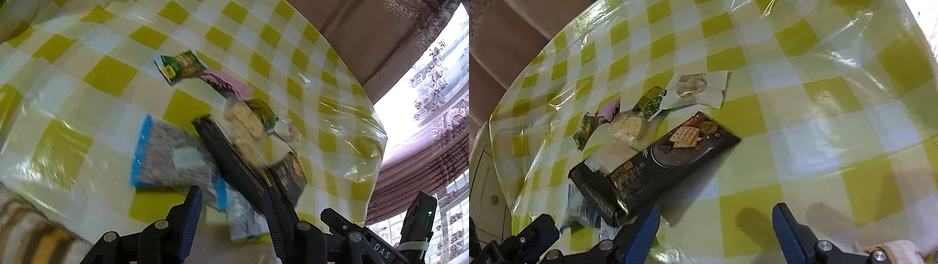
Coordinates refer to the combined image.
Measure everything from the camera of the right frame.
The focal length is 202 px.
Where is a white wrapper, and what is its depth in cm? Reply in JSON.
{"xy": [697, 87], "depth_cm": 24.6}
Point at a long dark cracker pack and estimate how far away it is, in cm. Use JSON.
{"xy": [661, 160], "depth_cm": 18.2}
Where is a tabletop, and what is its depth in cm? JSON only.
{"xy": [828, 107], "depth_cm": 19.0}
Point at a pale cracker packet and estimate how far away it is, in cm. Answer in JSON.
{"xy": [625, 128], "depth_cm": 25.0}
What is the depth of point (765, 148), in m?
0.192
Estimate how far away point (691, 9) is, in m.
0.346
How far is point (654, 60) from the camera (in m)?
0.346
